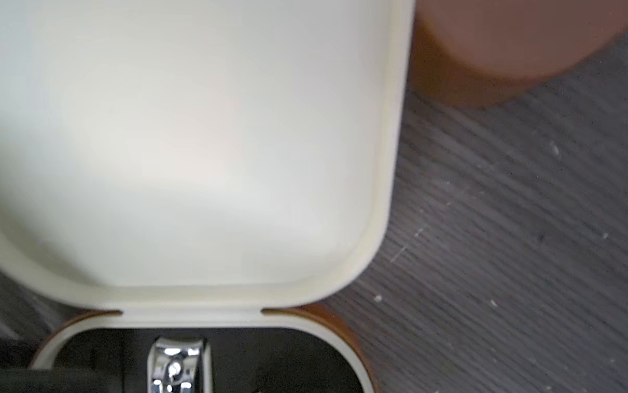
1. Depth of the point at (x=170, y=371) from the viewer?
3.5 in
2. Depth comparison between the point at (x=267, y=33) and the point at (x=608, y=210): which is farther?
the point at (x=608, y=210)
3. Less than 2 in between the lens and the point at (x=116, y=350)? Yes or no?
no
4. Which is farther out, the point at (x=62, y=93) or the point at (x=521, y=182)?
the point at (x=521, y=182)
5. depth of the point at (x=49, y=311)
4.5 in
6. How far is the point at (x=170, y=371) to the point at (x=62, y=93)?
2.6 in
